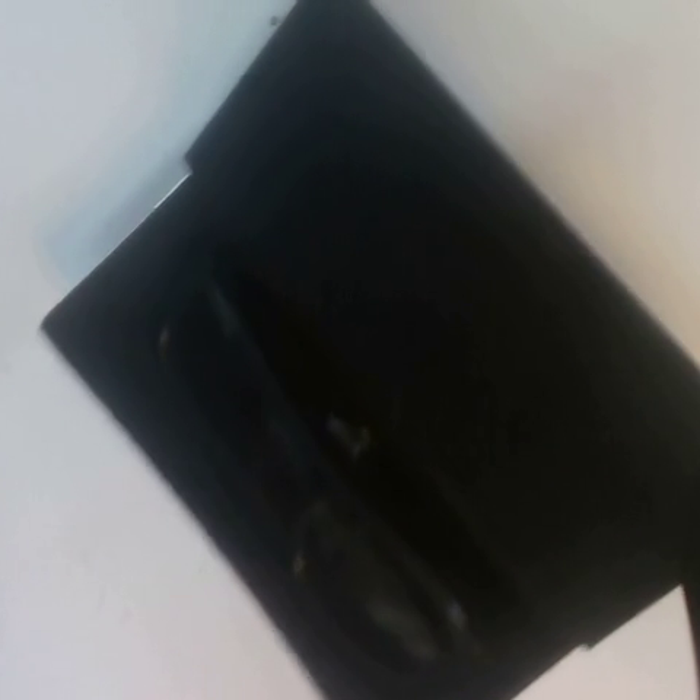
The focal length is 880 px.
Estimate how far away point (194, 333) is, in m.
0.255
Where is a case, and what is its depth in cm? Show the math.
Pixel: (395, 336)
Edges: (191, 176), (605, 635)
Span in the image = √((605 - 191)² + (635 - 176)²) = 618 px
Real span ≈ 16.8 cm
Distance from the camera = focal length · real span / span in the image = 880 · 16.8 / 618 = 23.9 cm
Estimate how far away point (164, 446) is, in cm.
25.8
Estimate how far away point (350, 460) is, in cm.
24.1
